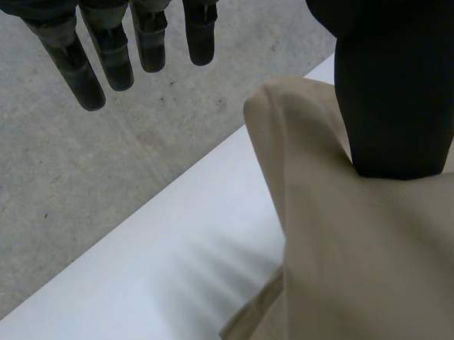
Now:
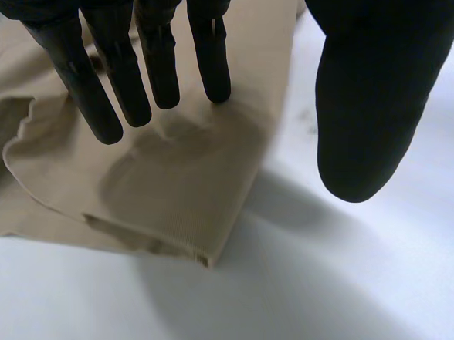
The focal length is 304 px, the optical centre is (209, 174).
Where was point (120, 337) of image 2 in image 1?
out of view
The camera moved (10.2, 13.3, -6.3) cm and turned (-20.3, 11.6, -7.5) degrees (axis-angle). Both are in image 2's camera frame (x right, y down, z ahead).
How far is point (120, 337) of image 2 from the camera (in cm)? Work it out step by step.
In image 1: out of view, so can't triangulate
Estimated depth ≈ 28.2 cm
